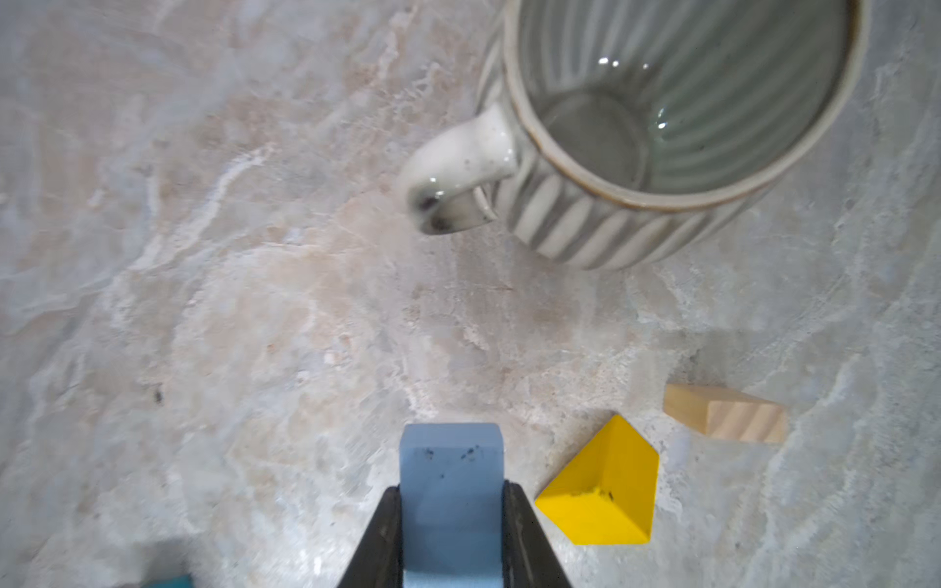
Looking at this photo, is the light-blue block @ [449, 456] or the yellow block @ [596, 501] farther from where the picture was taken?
The yellow block
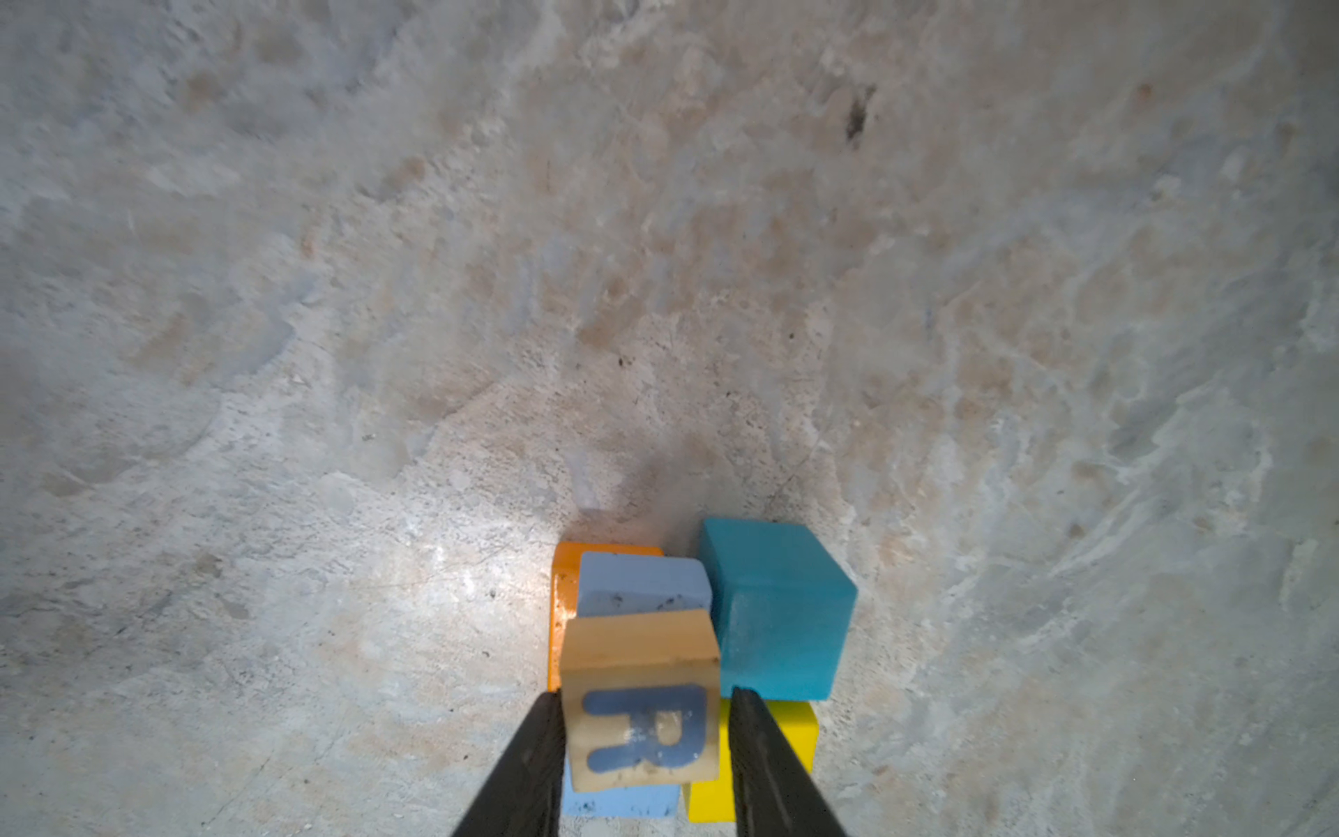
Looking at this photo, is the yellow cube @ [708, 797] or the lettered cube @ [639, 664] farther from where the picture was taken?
The yellow cube
